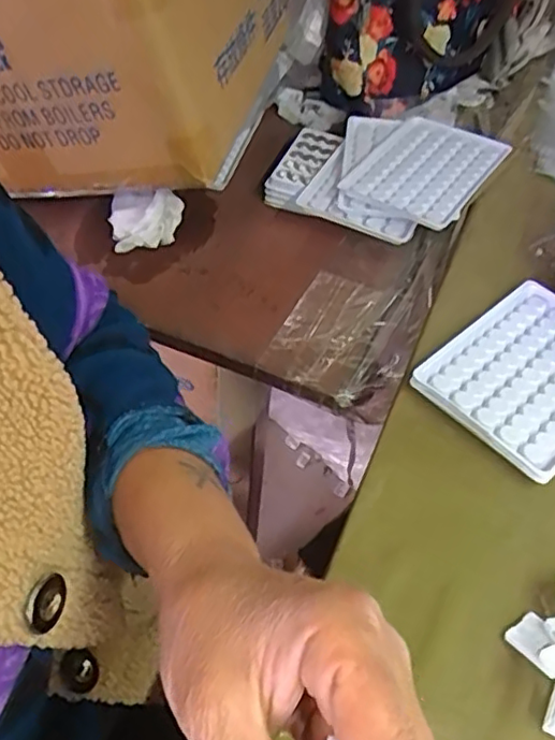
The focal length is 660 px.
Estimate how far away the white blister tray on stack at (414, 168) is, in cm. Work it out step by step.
Edge pixels: (338, 187), (510, 149)
Real size ~ 14.2 cm
Apparent size = sqrt((510 - 338)**2 + (187 - 149)**2) = 176 px
Distance from the camera = focal length * real size / apparent size = 660 * 14.2 / 176 = 53.2 cm
